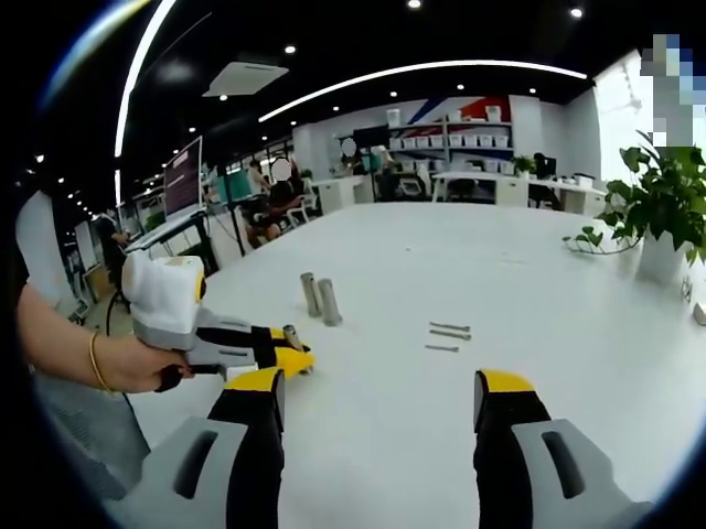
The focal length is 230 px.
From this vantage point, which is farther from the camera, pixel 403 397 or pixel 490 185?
pixel 490 185

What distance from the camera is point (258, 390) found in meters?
0.111

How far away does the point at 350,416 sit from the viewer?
186mm

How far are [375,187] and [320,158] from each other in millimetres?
2208

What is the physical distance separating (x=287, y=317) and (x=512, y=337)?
0.318 m

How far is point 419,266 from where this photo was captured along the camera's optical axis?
45.1 centimetres

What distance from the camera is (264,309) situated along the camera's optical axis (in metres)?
0.372

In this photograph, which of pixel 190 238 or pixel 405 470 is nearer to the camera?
pixel 405 470

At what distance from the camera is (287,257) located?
58.6 cm

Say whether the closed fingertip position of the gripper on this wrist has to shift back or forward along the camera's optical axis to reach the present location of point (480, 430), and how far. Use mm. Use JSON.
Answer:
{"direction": "back", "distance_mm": 32}

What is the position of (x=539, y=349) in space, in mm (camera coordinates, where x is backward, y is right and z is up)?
(-210, 204, -95)

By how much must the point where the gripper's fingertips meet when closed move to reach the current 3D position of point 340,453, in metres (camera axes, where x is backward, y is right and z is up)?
(-0.025, -0.026, -0.091)

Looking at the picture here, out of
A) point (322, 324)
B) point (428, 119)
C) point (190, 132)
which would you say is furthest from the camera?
point (428, 119)

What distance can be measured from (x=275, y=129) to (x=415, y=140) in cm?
359.1

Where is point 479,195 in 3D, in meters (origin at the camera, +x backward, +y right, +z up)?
(-3.491, 1.882, 1.244)

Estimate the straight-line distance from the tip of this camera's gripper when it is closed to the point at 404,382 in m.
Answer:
0.109

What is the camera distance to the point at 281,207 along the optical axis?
7.392 ft

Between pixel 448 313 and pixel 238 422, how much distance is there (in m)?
0.284

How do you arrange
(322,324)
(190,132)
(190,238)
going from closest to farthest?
1. (322,324)
2. (190,238)
3. (190,132)

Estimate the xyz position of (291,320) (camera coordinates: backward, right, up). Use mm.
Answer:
(-336, -113, -76)

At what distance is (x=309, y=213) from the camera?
370.8cm

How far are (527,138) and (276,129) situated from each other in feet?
19.814

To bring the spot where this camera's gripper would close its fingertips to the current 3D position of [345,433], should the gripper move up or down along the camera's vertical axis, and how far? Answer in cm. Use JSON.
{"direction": "down", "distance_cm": 8.2}

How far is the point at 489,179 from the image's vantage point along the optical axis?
235.8 centimetres

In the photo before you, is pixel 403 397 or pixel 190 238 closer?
pixel 403 397

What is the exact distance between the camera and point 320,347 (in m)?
0.277

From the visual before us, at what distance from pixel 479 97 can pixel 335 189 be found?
13.087 feet
